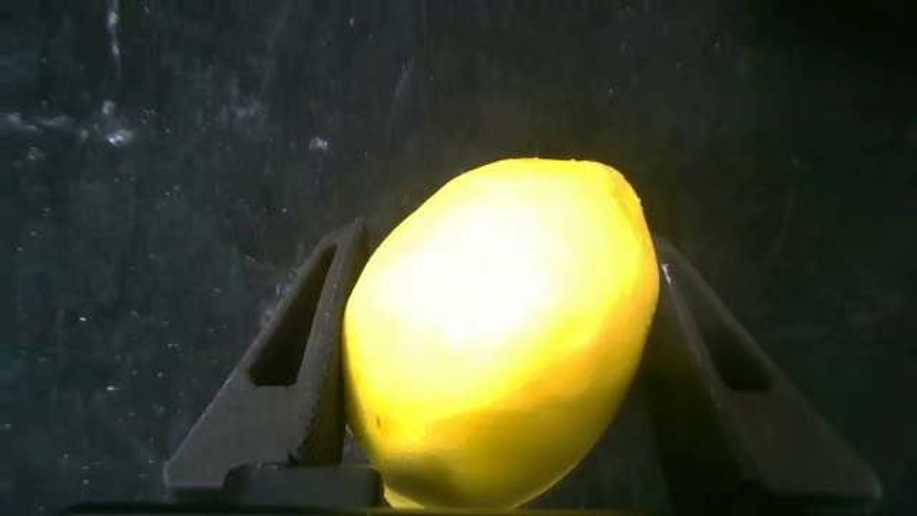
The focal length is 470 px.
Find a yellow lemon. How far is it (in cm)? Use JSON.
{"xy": [502, 303], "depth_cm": 8.1}
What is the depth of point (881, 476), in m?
0.138
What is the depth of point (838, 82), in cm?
12.9
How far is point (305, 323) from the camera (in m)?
0.101
